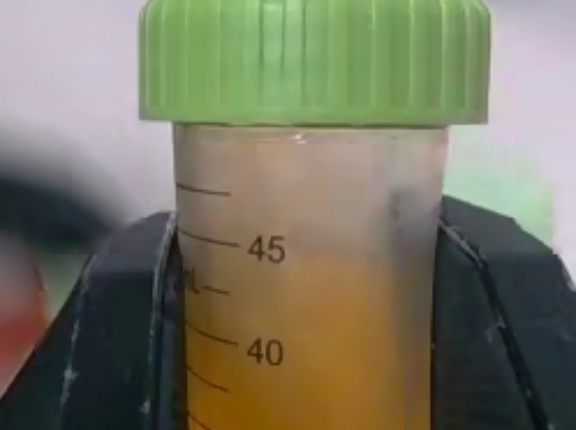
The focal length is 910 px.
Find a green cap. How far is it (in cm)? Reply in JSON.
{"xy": [315, 52], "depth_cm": 8.0}
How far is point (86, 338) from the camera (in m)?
0.07
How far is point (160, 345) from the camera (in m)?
0.07
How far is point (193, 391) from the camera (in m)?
0.09
